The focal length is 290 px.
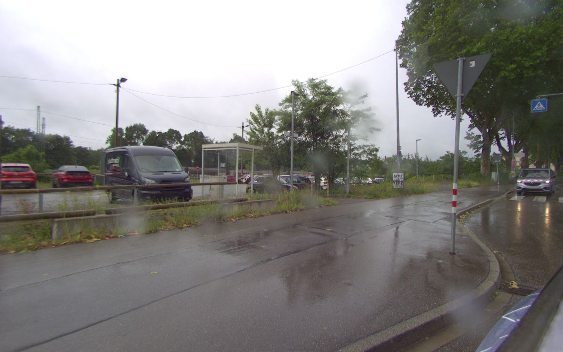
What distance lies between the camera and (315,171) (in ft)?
59.6

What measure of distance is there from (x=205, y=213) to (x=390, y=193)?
36.7 ft

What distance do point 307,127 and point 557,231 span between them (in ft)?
39.9

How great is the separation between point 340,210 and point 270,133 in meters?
7.71

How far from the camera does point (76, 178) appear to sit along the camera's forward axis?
18.1m

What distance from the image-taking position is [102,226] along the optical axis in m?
5.83

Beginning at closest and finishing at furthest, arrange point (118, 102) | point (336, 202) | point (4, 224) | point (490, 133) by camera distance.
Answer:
point (4, 224)
point (336, 202)
point (118, 102)
point (490, 133)

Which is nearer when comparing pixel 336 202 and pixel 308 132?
pixel 336 202

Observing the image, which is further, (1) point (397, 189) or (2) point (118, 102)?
(2) point (118, 102)

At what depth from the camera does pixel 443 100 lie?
129 feet

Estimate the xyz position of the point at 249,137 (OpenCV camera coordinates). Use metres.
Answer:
(-1.64, -1.97, 16.74)

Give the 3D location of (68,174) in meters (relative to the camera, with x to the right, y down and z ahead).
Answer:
(-12.85, 0.14, 17.88)

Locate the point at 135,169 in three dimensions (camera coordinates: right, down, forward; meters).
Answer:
(-5.17, -0.10, 10.61)

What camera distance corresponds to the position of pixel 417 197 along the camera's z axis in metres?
14.3

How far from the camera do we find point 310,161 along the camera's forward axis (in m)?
18.0

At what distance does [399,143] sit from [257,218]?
12.1 m

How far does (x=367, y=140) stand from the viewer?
19.7 m

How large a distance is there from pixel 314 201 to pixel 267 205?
2146mm

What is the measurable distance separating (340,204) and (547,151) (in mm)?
71650

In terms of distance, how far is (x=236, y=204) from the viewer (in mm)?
8438

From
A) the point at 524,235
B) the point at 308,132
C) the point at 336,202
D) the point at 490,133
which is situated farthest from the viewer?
the point at 490,133

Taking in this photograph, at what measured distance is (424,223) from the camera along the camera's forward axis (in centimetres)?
754

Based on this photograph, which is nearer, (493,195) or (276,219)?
(276,219)
